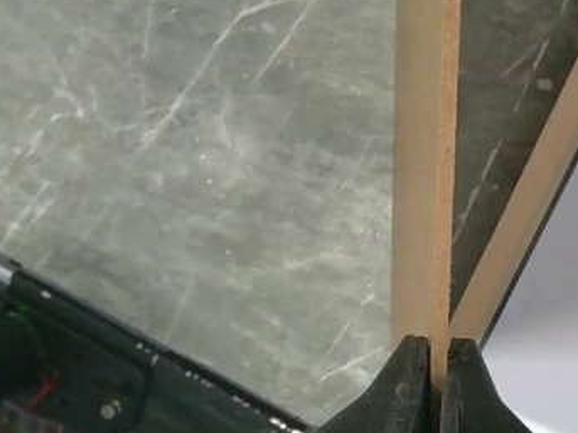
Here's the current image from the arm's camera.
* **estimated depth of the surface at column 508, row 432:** 8.7 cm
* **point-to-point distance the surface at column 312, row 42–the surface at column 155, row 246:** 16.9 cm
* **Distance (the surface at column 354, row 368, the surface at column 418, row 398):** 35.6 cm
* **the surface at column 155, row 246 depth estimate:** 49.6 cm
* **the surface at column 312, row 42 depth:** 41.7 cm
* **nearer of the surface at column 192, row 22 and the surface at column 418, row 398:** the surface at column 418, row 398
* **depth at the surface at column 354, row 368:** 45.2 cm
